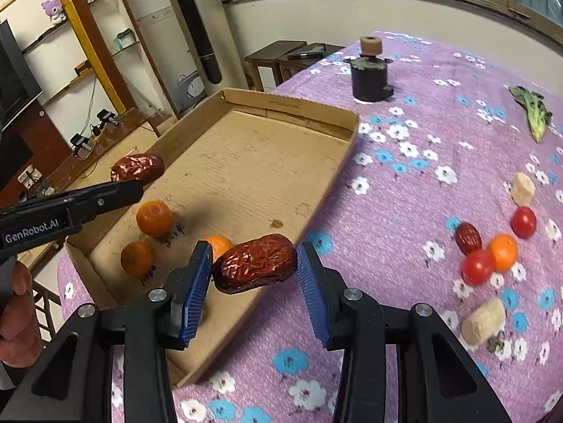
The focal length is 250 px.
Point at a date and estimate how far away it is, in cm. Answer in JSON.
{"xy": [261, 261], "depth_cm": 11.1}
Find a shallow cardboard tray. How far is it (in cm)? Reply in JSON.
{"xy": [254, 163], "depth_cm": 27.7}
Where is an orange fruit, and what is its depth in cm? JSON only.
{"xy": [156, 219], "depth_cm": 21.8}
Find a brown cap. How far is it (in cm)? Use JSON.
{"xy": [370, 45], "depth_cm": 27.6}
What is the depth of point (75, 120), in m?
1.522
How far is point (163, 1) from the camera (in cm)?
150.4
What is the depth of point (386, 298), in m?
0.152
